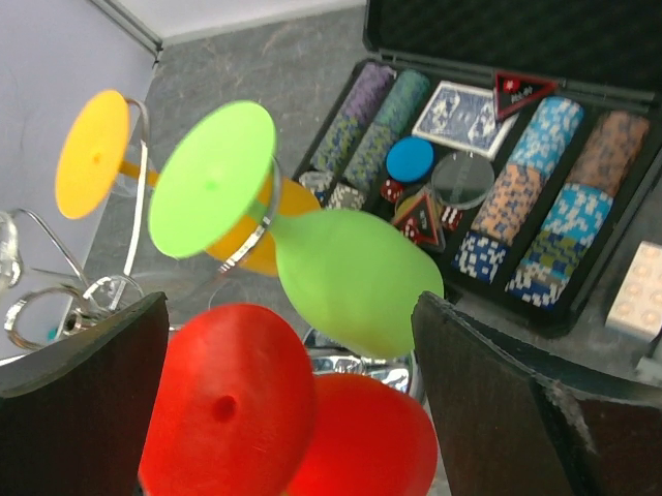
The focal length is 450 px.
Estimate how much forward motion is left before the fingertips draw even with the black case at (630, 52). Use millimetres. A rough figure will do. Format: JSON

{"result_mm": 287}

lateral offset of the black case from the gripper fingers in millimetres? A rough figure will do. Format: JSON Positive means right.

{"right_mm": 287}

